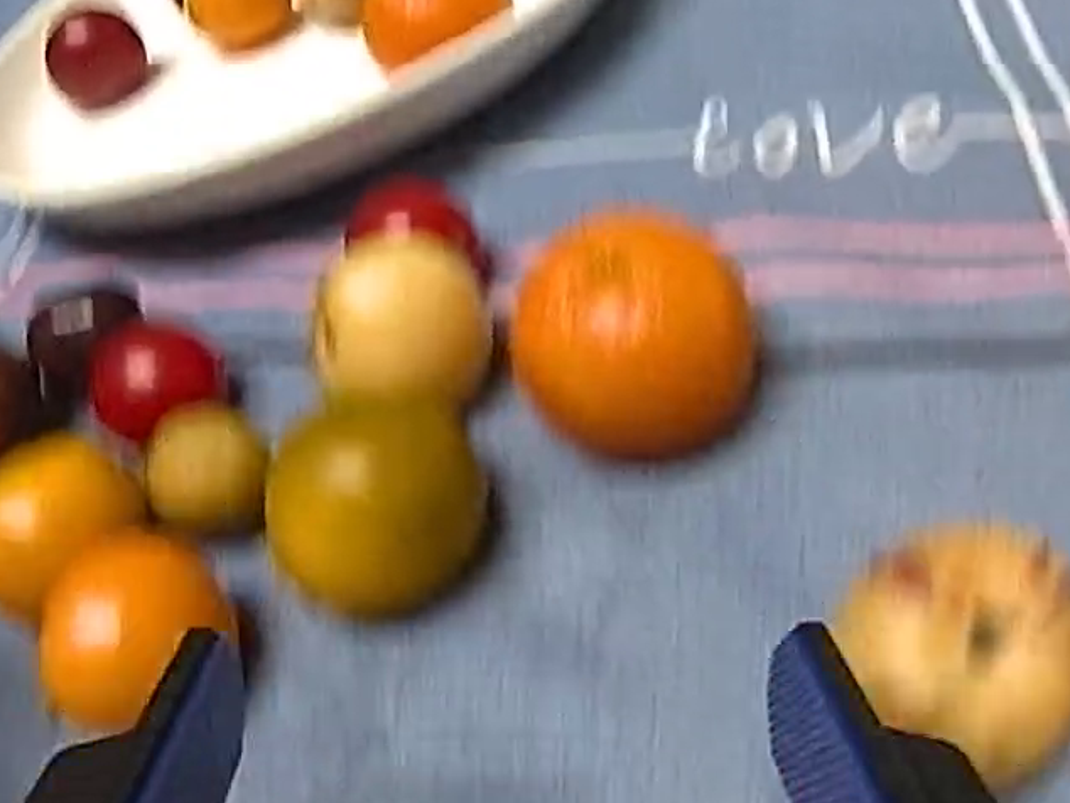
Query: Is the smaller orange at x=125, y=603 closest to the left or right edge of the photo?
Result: Left.
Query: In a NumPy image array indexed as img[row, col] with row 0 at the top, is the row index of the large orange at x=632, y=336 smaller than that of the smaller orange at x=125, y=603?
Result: Yes.
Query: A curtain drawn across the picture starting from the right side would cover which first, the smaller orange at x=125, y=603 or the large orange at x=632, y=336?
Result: The large orange.
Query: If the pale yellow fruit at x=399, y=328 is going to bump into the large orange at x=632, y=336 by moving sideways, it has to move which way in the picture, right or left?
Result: Right.
